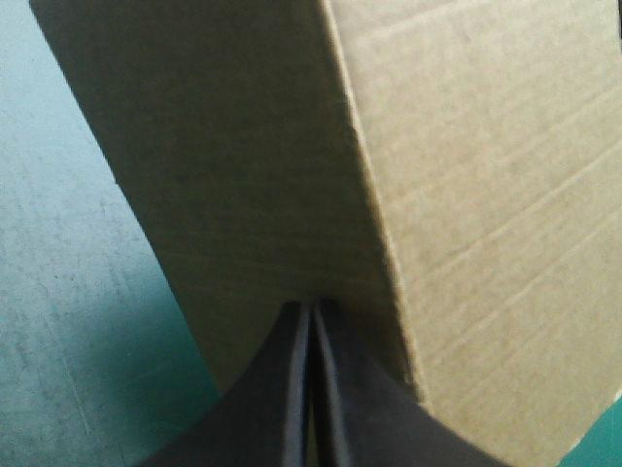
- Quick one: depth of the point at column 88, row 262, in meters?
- 0.359 m
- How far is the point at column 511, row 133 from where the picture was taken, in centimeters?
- 12.4 cm
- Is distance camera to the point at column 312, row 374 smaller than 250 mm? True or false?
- true
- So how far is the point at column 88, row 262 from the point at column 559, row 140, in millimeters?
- 328 mm
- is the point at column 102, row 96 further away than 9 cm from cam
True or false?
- true
